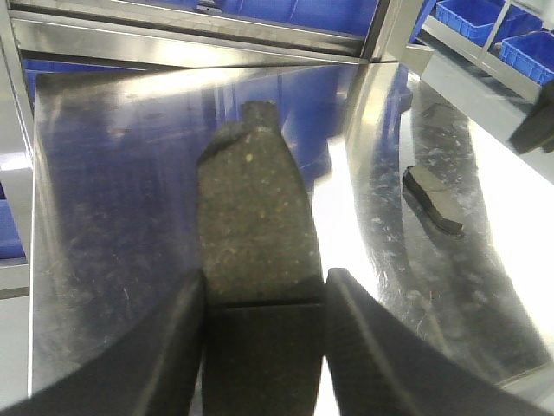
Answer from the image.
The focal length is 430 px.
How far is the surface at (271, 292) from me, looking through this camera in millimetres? 110 mm.
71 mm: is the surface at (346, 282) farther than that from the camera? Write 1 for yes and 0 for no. 1
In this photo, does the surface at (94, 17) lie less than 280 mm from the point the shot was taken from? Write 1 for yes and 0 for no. 0
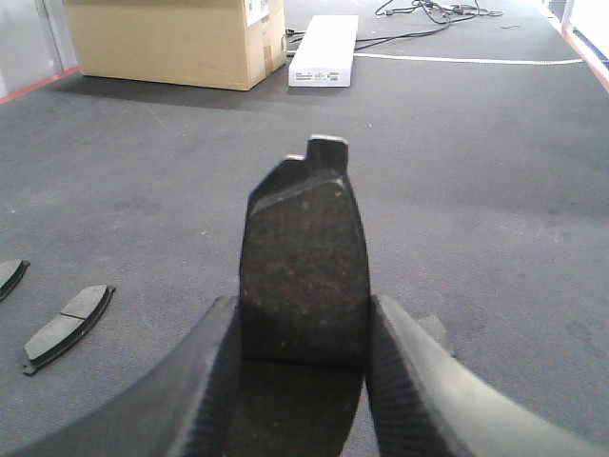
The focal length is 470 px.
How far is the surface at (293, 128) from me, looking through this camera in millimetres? 886 mm.
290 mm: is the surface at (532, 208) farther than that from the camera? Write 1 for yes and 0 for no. 1
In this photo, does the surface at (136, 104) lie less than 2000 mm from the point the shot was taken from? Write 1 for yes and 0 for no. 1
